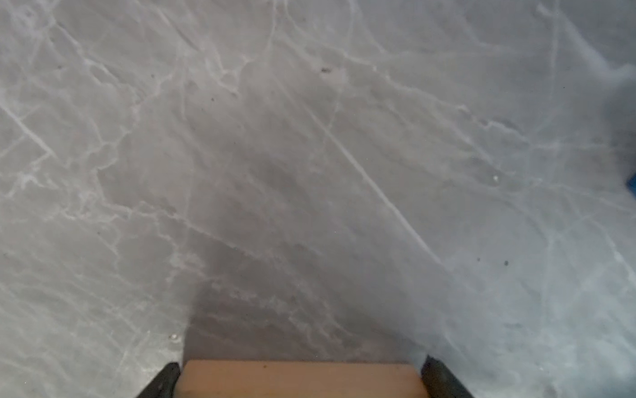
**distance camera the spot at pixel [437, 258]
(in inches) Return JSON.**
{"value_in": 4.0}

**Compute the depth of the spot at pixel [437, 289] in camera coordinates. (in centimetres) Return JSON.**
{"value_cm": 10.3}

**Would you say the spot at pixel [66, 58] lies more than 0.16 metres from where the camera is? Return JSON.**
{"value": false}

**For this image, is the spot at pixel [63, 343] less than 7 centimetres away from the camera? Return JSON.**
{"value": false}

